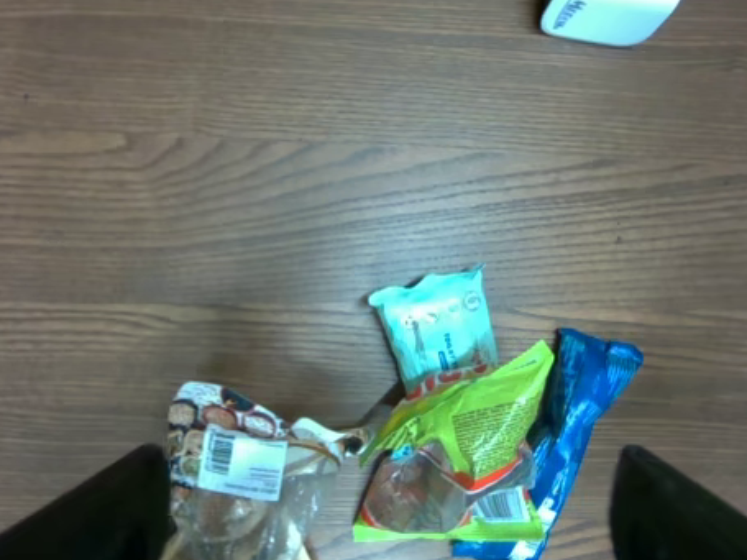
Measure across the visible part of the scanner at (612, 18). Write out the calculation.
True size ~ 9.2 cm
Edges: (539, 18), (667, 18)
Size in pixels = 667 - 539 = 128 px
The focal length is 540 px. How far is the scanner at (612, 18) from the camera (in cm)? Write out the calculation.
Distance = focal length * true size / size in pixels = 540 * 9.2 / 128 = 38.8 cm
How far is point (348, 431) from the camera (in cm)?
38.9
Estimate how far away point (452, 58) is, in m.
0.41
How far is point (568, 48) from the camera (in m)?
0.42
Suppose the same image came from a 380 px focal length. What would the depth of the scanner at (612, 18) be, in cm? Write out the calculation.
Distance = focal length * true size / size in pixels = 380 * 9.2 / 128 = 27.3 cm
